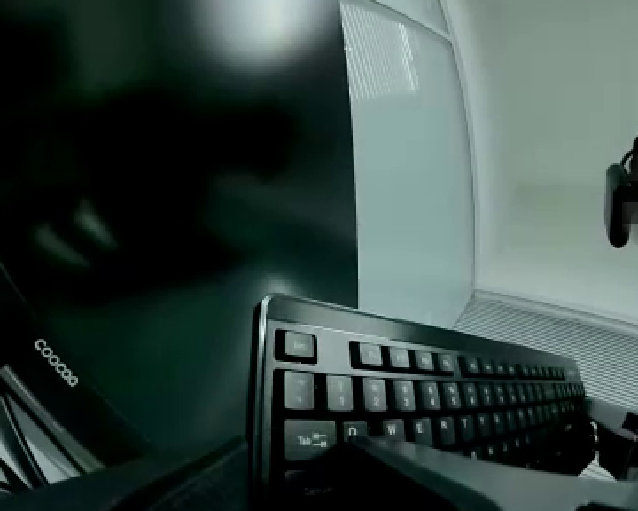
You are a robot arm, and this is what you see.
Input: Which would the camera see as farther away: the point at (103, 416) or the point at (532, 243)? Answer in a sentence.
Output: Of the point at (103, 416) and the point at (532, 243), the one sitting further away is the point at (532, 243).
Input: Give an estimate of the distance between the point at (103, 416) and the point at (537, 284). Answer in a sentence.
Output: The point at (537, 284) lies at a distance from the point at (103, 416) of about 1679 mm.
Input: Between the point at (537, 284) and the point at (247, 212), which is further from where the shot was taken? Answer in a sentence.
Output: Comparing the point at (247, 212) with the point at (537, 284), the object at greater depth is the point at (537, 284).
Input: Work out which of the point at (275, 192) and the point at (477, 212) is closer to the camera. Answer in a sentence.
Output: Comparing how far the point at (275, 192) and the point at (477, 212) are from the camera, the nearer is the point at (275, 192).
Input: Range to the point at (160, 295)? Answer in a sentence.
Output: In camera coordinates, the point at (160, 295) has a depth of 177 mm.
